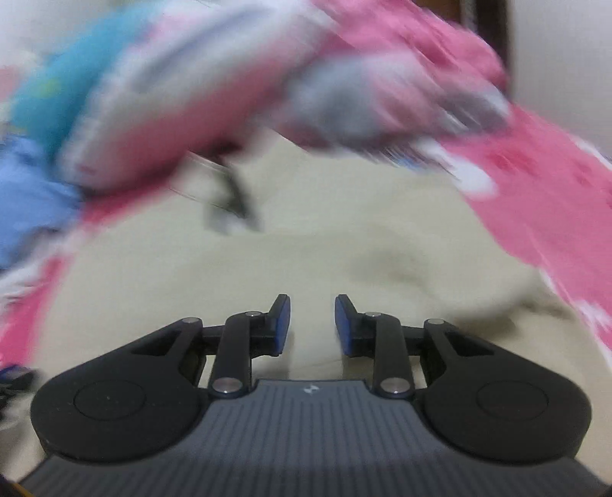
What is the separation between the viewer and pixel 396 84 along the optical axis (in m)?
0.308

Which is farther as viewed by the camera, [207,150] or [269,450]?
[207,150]

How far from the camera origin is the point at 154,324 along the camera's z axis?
0.588ft

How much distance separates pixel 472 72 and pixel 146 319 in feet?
2.632

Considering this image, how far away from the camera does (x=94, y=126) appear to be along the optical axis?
0.827ft

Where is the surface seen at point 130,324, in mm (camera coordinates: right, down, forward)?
(-139, 64, 181)

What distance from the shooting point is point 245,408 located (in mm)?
51

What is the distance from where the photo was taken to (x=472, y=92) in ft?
1.168

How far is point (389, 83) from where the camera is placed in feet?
1.015

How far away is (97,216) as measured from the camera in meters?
0.348

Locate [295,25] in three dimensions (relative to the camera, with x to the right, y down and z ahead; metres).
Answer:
(-0.021, -0.290, 0.306)

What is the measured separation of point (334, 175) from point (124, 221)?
26.1cm

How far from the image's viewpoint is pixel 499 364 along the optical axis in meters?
0.058

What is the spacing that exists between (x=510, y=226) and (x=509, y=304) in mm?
136

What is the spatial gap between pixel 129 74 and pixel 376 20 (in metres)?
0.428

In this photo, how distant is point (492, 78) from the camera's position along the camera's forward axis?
55.4cm

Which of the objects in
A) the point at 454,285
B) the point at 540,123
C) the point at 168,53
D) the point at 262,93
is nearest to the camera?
the point at 454,285

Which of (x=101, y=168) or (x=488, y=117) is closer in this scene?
(x=101, y=168)

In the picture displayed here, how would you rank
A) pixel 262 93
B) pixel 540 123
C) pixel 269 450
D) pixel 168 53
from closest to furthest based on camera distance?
1. pixel 269 450
2. pixel 168 53
3. pixel 262 93
4. pixel 540 123

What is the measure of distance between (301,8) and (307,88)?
128 millimetres

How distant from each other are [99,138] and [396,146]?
1.233ft

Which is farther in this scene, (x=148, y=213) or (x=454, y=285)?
(x=148, y=213)

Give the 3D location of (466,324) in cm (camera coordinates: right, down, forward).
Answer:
(9.0, 4.9, 14.4)
